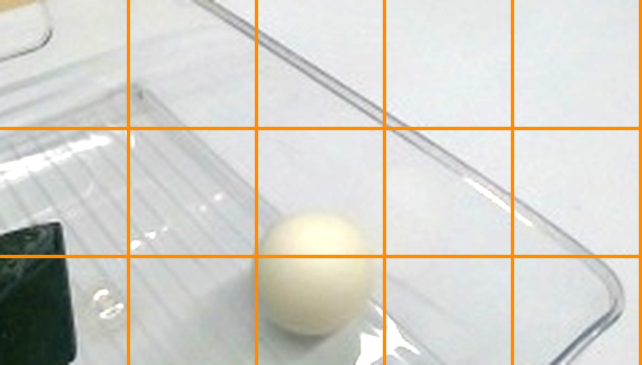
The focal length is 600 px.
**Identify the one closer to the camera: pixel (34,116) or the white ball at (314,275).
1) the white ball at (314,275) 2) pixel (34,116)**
1

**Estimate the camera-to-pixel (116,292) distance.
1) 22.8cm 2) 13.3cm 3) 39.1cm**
1

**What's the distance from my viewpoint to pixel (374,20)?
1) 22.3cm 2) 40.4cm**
2

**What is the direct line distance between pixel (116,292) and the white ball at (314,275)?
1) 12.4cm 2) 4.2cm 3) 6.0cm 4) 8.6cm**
4

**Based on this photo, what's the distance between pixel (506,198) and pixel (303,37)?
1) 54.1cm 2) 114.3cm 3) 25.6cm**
3

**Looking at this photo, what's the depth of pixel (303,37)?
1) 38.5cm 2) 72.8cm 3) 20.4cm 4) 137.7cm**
1

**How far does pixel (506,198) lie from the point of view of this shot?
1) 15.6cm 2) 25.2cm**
1

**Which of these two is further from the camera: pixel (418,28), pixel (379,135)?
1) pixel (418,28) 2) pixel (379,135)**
1

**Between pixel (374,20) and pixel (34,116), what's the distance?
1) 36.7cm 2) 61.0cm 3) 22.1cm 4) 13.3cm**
3

